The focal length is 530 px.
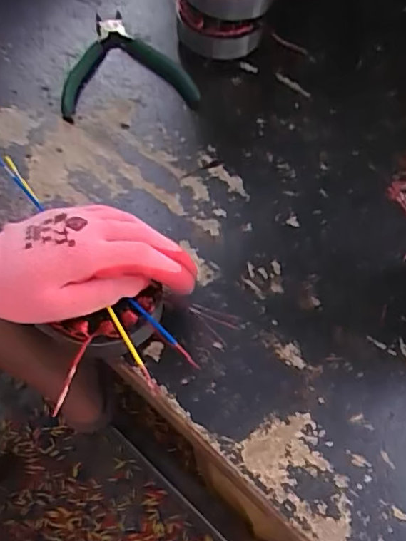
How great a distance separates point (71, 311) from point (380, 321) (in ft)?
0.777

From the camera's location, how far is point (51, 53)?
1.889ft

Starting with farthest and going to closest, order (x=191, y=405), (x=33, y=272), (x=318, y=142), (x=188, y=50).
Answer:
(x=188, y=50)
(x=318, y=142)
(x=191, y=405)
(x=33, y=272)

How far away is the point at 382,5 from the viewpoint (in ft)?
2.205

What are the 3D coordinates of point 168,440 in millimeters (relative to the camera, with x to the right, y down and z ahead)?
(-60, 297, 891)

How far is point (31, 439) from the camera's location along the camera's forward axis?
898 mm

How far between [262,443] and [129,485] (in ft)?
1.925

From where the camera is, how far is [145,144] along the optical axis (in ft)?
1.701

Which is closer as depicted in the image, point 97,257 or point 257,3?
point 97,257

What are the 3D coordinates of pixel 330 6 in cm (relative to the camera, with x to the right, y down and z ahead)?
(14.4, -29.4, 65.0)

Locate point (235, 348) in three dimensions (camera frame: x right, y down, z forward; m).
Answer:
(0.024, 0.060, 0.397)

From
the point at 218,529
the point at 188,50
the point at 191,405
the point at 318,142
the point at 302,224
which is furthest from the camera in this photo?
the point at 218,529

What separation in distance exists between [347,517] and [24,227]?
0.942ft

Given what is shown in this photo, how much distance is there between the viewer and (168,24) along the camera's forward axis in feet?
1.967

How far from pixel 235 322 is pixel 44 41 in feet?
1.231

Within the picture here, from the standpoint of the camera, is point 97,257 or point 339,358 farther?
point 339,358

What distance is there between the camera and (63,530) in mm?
815

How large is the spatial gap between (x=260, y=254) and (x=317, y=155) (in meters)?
0.128

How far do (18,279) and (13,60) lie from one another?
33.6 cm

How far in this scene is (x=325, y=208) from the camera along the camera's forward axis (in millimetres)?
482

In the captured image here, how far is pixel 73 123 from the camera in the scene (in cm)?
52.3

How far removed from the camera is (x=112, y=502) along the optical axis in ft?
2.771

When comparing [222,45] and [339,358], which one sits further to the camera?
[222,45]
